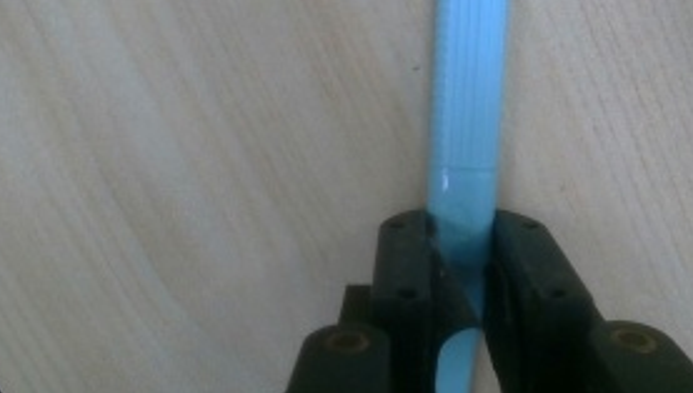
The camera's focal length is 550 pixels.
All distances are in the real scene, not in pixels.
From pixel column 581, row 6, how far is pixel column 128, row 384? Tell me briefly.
Around 12 cm, point to point.
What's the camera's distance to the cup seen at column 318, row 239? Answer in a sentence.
I can't find the cup in this picture.
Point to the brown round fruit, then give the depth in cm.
I don't see the brown round fruit anywhere in the frame.
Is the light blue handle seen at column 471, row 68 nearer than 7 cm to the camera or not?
No
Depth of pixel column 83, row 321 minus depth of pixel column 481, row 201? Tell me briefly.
Around 4 cm deeper.
